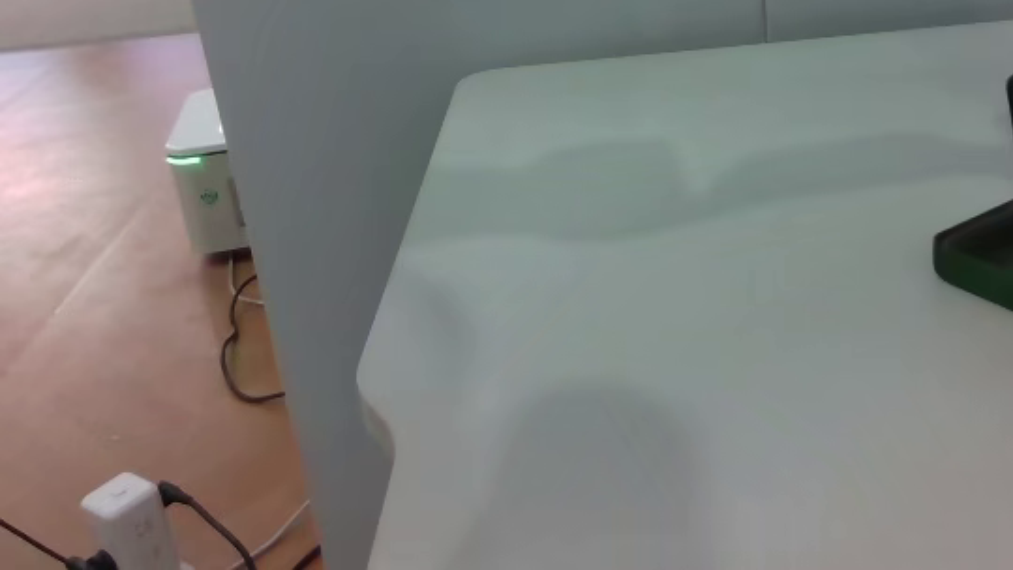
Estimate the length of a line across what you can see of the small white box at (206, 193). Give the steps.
Actual size ≈ 31.6 cm
Endpoints: (185, 104), (220, 252)
Size in the image = √((220 − 185)² + (252 − 104)²) = 152 px
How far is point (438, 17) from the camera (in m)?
0.751
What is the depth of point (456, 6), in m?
0.748
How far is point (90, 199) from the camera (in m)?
2.481
